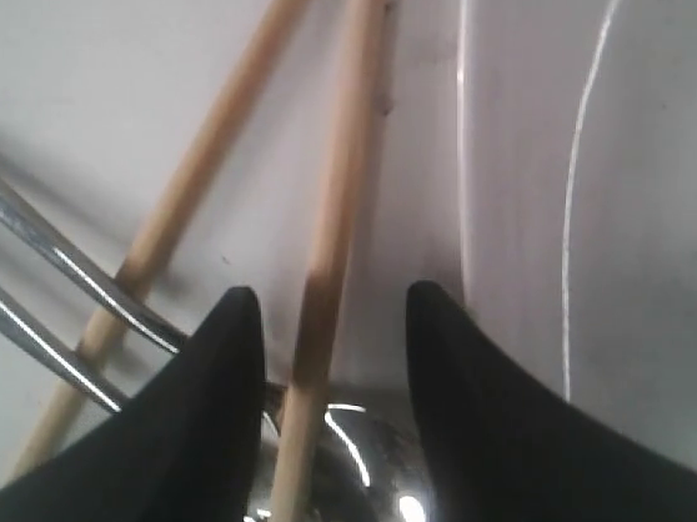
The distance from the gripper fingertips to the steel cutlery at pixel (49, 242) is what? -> 6.9cm, roughly.
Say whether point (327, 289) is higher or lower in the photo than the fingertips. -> In the photo, point (327, 289) appears higher than the fingertips.
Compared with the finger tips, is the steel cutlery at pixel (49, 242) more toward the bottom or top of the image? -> The steel cutlery at pixel (49, 242) is closer to the top edge than the finger tips.
